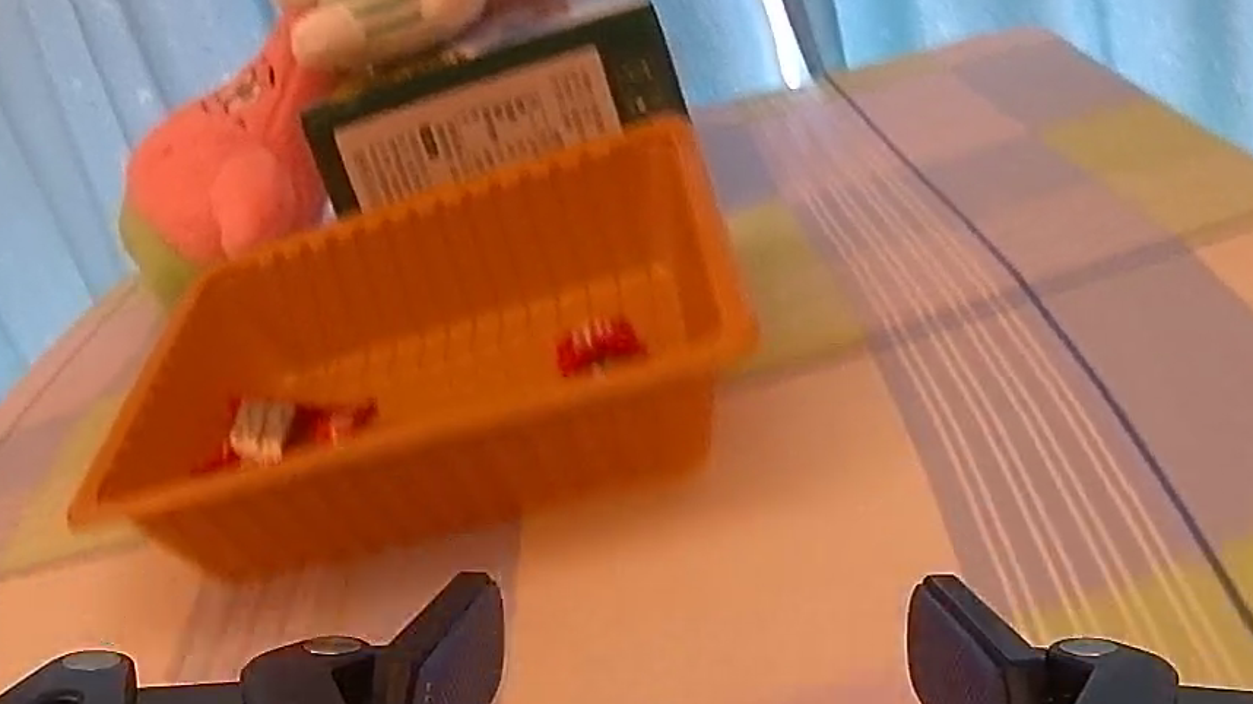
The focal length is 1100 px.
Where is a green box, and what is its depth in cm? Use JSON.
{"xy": [542, 79], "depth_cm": 56.2}
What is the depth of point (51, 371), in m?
0.68
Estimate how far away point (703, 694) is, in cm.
30.5
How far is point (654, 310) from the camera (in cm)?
50.6
